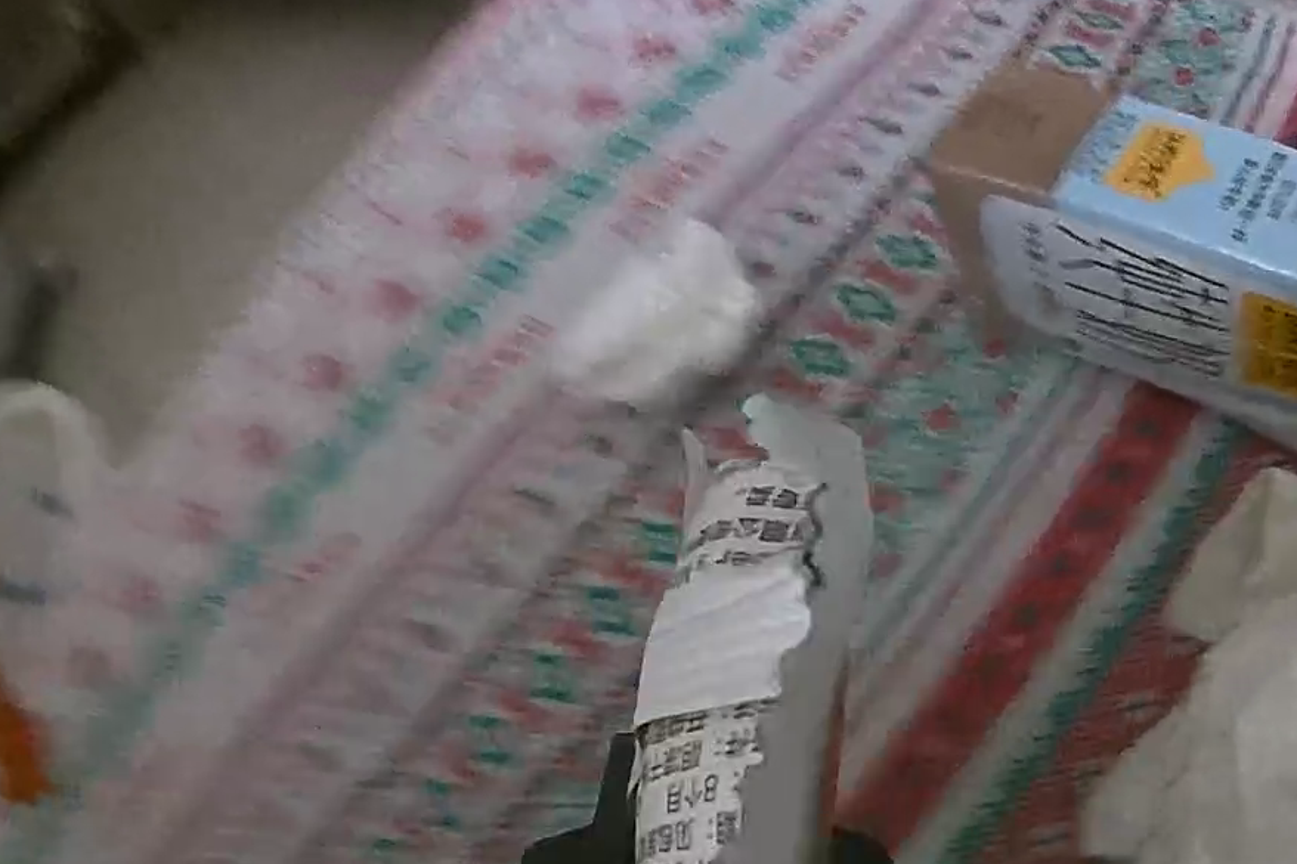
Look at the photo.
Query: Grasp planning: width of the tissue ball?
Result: That'd be about 42 millimetres.
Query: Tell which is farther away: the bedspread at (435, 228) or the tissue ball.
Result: The bedspread is the farther one.
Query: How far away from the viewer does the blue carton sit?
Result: Somewhere near 110 millimetres.
